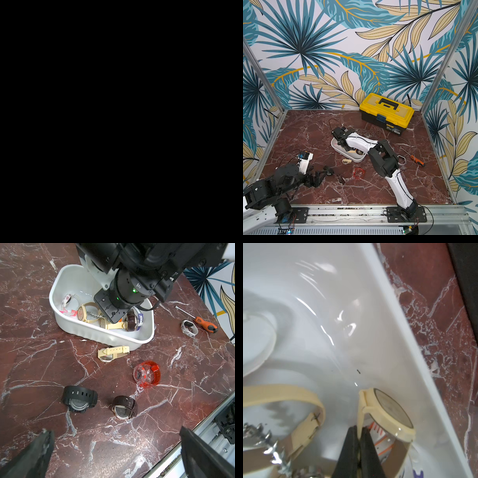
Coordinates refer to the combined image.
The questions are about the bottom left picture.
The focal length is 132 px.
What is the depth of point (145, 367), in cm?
36.1
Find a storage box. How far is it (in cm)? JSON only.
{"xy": [92, 333], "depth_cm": 29.1}
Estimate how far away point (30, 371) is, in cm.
25.5
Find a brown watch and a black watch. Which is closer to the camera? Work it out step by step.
Brown watch: at (124, 407), depth: about 26.4 cm
Black watch: at (79, 399), depth: about 20.8 cm
Comparison: 20.8 < 26.4
Closer to the camera: black watch
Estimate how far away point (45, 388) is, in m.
0.25
